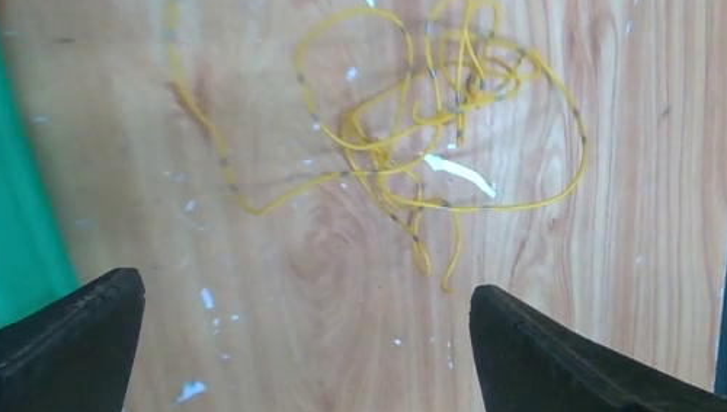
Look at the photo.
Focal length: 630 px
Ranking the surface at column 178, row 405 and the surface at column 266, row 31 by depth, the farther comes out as the surface at column 178, row 405.
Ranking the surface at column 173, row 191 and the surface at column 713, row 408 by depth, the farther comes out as the surface at column 173, row 191.
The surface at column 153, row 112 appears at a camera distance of 21.3cm.
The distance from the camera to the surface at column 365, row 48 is 21.8cm.
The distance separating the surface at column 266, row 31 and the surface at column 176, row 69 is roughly 3.3cm.
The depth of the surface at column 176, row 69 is 20.9cm.
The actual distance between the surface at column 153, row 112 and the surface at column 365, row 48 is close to 7.7cm.
